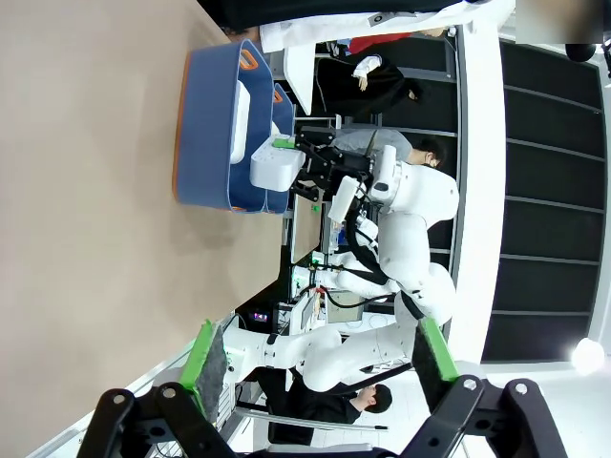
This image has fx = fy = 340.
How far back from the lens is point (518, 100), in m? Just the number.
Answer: 3.87
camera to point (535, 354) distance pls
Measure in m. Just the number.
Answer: 3.87
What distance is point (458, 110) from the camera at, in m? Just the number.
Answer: 4.15
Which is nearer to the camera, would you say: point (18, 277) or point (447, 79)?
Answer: point (18, 277)
